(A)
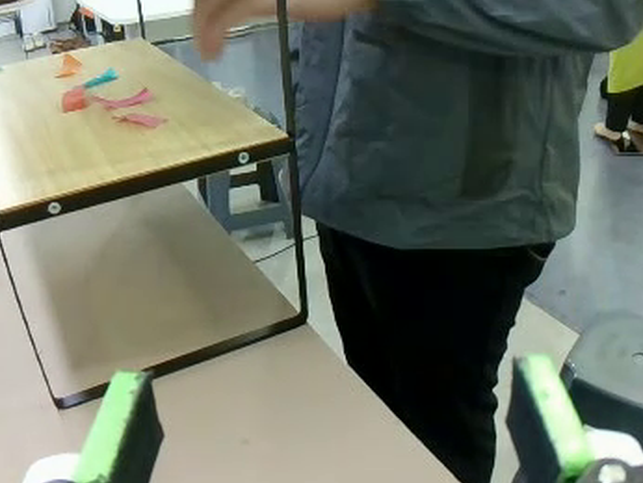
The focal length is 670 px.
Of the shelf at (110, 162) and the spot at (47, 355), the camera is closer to the shelf at (110, 162).
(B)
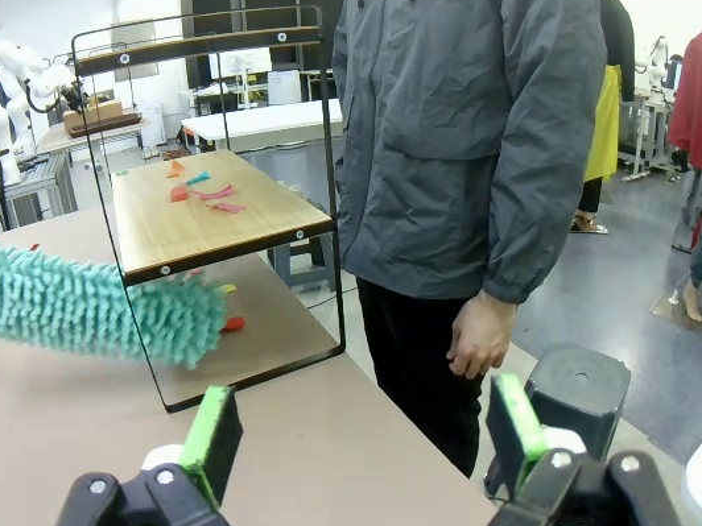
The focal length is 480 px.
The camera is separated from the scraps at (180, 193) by 561 mm.
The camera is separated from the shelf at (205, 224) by 460 mm.
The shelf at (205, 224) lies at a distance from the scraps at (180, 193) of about 131 mm.
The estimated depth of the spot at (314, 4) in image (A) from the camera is 479 mm.
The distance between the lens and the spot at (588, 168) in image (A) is 2685 mm.
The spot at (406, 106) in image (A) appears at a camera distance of 602 mm.
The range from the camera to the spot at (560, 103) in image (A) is 592 mm.
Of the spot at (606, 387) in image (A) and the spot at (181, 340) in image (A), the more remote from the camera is the spot at (606, 387) in image (A).
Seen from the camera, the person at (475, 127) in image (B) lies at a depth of 537 mm.
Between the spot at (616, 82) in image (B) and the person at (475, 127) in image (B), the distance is 2443 mm.
